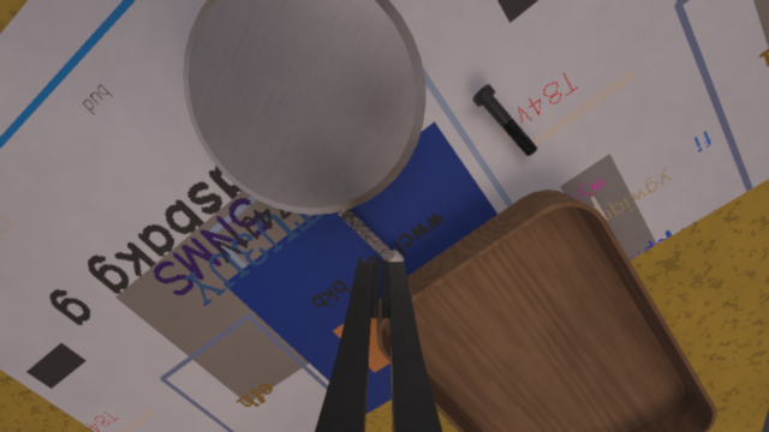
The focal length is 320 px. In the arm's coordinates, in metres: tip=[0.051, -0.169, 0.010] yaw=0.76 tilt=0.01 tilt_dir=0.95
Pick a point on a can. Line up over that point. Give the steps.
Can: pixel (305, 97)
Where the gripper would land: (380, 227)
Gap right in the picture ≈ -0.026 m
Gap up in the picture ≈ 0.061 m
Picture right, in the arm's axes = (cos(yaw), sin(yaw)) = (cos(0.76), sin(0.76)) = (0.725, 0.689)
Picture up, in the arm's axes = (-sin(yaw), cos(yaw)) = (-0.689, 0.725)
Move = gap right × picture right + gap up × picture up = -0.026 × (0.725, 0.689) + 0.061 × (-0.689, 0.725) = (-0.061, 0.026) m
Target = tip + move = (0.051, -0.169) + (-0.061, 0.026) = (-0.010, -0.143) m
Length of the move = √((-0.061)² + 0.026²) = 0.066 m
Already lined up (within 0.02 m)? 0.066 ≥ 0.02, so no
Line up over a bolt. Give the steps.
Bolt: pixel (370, 237)
Where the gripper would land: (380, 227)
Gap right in the picture ≈ -0.005 m
Gap up in the picture ≈ -0.002 m
Picture right, in the arm's axes = (cos(yaw), sin(yaw)) = (cos(0.76), sin(0.76)) = (0.725, 0.689)
Picture up, in the arm's axes = (-sin(yaw), cos(yaw)) = (-0.689, 0.725)
Move = gap right × picture right + gap up × picture up = -0.005 × (0.725, 0.689) + (-0.002) × (-0.689, 0.725) = (-0.002, -0.005) m
Target = tip + move = (0.051, -0.169) + (-0.002, -0.005) = (0.049, -0.174) m
Length of the move = √((-0.002)² + (-0.005)²) = 0.005 m
Already lined up (within 0.02 m)? 0.005 < 0.02, so yes
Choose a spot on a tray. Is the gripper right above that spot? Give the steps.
Tray: pixel (549, 330)
Where the gripper would land: (380, 227)
Gap right in the picture ≈ 0.098 m
Gap up in the picture ≈ -0.061 m
Picture right, in the arm's axes = (cos(yaw), sin(yaw)) = (cos(0.76), sin(0.76)) = (0.725, 0.689)
Picture up, in the arm's axes = (-sin(yaw), cos(yaw)) = (-0.689, 0.725)
Move = gap right × picture right + gap up × picture up = 0.098 × (0.725, 0.689) + (-0.061) × (-0.689, 0.725) = (0.113, 0.023) m
Target = tip + move = (0.051, -0.169) + (0.113, 0.023) = (0.164, -0.146) m
Length of the move = √(0.113² + 0.023²) = 0.115 m
Lined up (within 0.02 m)? 0.115 ≥ 0.02, so no
